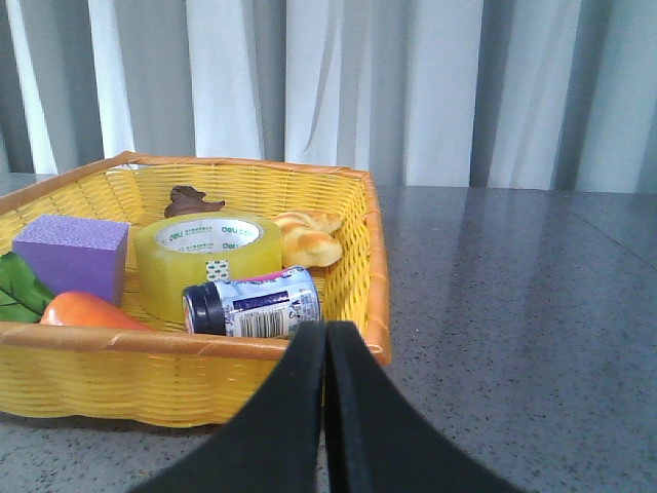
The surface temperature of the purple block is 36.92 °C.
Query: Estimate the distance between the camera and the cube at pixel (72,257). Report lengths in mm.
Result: 327
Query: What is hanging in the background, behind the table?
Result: a pale curtain
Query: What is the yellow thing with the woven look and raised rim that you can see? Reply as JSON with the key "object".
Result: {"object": "basket"}
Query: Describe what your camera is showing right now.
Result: A yellow-orange basket holding a purple block, a round yellow object, a can-like cylinder and some food-like items sits on a dark speckled surface in front of a pale curtain, with a dark gripper part in the foreground.
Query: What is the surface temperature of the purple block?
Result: 36.92 °C
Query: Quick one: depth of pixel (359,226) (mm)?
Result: 445
